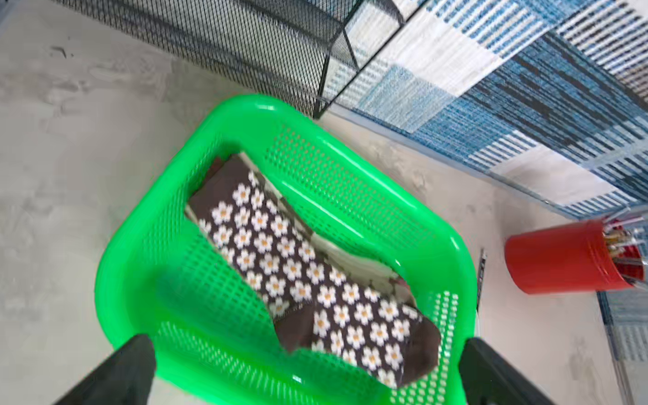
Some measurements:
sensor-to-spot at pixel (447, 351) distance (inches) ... 14.8
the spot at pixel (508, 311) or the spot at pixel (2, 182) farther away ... spot at pixel (508, 311)
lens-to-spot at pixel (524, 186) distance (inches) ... 26.9
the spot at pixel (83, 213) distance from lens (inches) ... 12.3
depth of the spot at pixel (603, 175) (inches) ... 24.3
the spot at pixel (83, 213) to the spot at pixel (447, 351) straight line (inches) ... 16.7
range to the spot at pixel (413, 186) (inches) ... 20.8
